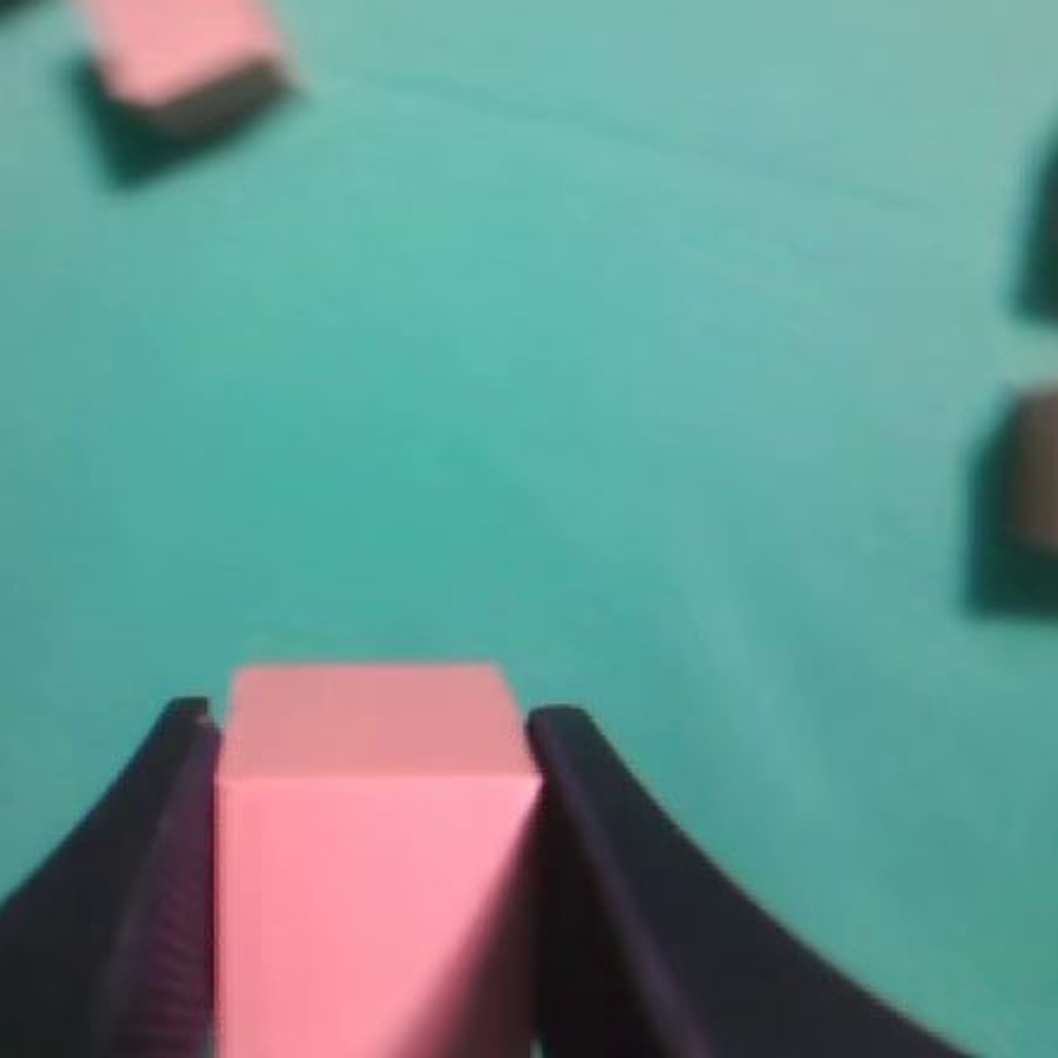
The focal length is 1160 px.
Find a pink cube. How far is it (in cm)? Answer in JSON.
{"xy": [379, 785], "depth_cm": 10.0}
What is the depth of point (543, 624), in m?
0.249
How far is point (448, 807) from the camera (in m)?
0.100
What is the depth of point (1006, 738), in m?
0.234
